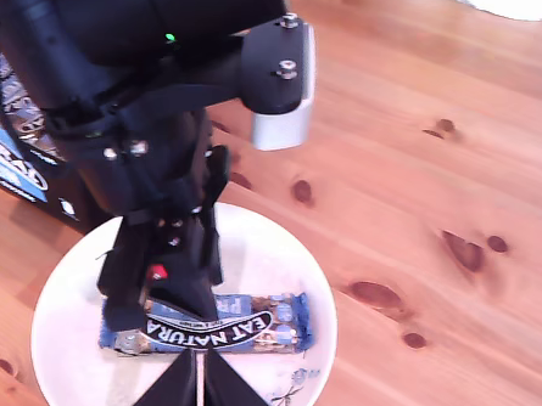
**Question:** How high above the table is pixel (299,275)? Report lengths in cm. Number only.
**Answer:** 2.8

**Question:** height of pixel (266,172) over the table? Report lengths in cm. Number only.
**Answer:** 0.0

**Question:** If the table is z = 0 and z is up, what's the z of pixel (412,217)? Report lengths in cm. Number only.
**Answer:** 0.0

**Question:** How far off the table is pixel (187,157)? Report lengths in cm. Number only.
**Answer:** 16.7

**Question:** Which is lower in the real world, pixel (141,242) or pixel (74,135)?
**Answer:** pixel (141,242)

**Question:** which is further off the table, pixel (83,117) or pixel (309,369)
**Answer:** pixel (83,117)

